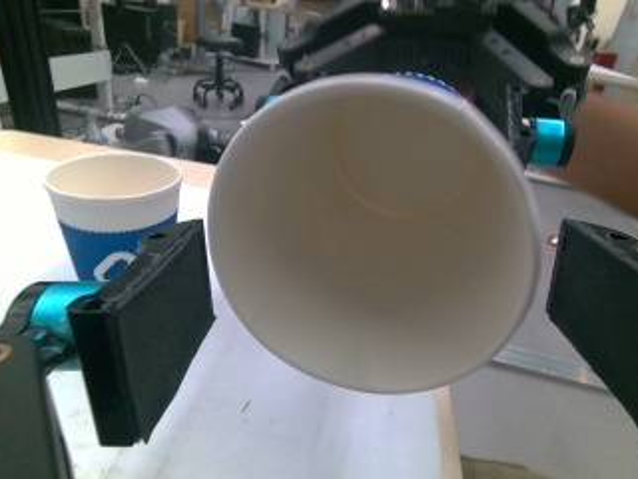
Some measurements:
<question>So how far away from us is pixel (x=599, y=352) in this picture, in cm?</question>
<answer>7.1 cm.</answer>
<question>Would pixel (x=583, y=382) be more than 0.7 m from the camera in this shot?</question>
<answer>Yes.</answer>
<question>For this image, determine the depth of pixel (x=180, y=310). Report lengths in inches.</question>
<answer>3.1 in.</answer>
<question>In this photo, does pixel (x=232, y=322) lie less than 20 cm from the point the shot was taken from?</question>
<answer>No.</answer>
